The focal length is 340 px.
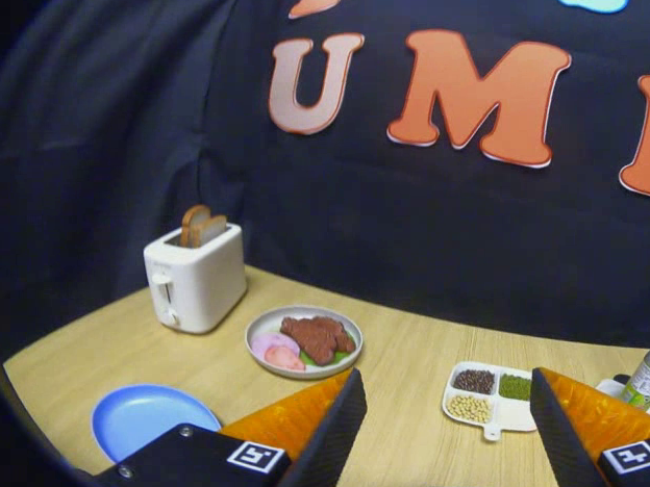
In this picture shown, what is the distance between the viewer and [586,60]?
0.394 m

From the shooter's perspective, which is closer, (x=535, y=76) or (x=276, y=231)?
(x=535, y=76)

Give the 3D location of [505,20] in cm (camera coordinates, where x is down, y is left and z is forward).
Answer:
(-49.7, -28.8, 44.9)

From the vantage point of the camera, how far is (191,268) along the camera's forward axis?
1.759 feet

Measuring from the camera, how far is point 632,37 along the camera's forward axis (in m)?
0.323

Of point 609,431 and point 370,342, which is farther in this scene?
point 370,342

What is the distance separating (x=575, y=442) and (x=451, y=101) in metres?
0.645

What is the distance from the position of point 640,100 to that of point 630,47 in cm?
13.2

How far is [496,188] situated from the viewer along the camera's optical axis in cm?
56.6

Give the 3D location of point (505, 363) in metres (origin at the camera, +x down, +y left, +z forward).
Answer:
(0.239, -0.285, 0.482)

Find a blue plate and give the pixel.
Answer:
[142, 416]

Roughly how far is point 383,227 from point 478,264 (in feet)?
0.723

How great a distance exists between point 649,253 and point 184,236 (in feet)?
2.925

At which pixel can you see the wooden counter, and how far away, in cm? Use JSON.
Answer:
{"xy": [402, 369], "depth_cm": 50.2}

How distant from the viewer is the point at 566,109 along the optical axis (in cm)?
44.9

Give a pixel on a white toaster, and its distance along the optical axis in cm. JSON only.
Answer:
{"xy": [196, 276], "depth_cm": 54.5}

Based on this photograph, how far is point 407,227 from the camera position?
692 millimetres

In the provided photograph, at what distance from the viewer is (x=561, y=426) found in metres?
0.077

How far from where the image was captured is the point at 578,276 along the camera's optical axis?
20.71 inches
